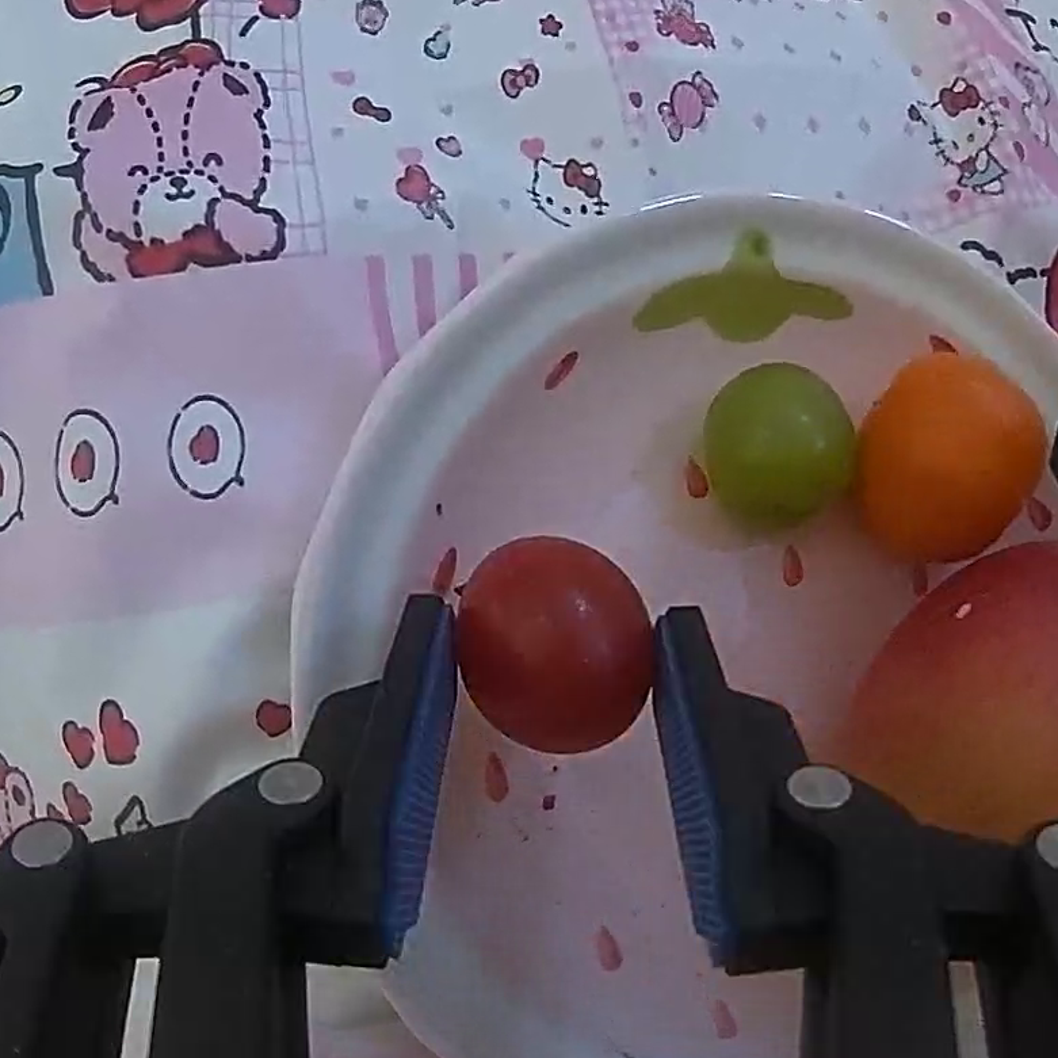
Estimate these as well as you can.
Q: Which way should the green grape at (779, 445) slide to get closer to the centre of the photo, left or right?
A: left
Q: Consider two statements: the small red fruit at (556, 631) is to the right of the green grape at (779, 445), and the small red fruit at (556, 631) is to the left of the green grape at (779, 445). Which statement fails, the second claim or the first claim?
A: the first claim
